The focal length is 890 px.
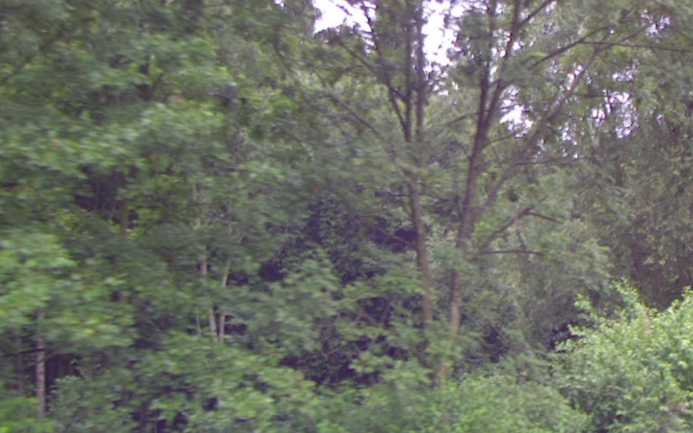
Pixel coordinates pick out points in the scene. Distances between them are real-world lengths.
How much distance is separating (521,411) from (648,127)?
1275 centimetres

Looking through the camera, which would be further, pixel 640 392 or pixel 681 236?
pixel 681 236

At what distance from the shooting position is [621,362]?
1421 cm

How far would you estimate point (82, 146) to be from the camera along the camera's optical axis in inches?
316

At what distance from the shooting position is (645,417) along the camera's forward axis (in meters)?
13.2

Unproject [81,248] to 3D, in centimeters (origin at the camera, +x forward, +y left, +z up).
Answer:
(875, 254, -32)

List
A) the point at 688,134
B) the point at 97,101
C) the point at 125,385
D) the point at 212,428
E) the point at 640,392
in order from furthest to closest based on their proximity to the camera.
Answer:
the point at 688,134
the point at 640,392
the point at 97,101
the point at 212,428
the point at 125,385

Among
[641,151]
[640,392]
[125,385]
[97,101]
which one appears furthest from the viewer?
[641,151]

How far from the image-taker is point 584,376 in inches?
546

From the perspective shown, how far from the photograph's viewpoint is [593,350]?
14591 millimetres

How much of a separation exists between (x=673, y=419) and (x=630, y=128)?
10.8 metres

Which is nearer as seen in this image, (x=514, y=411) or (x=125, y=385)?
(x=125, y=385)

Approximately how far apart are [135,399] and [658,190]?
17074mm

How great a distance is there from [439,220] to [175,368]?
6.55 meters

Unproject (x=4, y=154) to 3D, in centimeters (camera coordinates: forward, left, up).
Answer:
(771, 284, 48)

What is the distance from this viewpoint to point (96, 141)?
7.91 metres

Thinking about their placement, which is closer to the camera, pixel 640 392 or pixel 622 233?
pixel 640 392

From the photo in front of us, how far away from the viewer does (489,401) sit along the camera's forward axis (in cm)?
1166

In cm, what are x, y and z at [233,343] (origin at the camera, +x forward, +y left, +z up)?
(850, 107, -118)

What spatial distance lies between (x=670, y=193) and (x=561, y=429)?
12586 millimetres

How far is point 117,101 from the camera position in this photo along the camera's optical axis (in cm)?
860

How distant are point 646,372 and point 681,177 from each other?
34.1 feet

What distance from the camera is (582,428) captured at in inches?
511
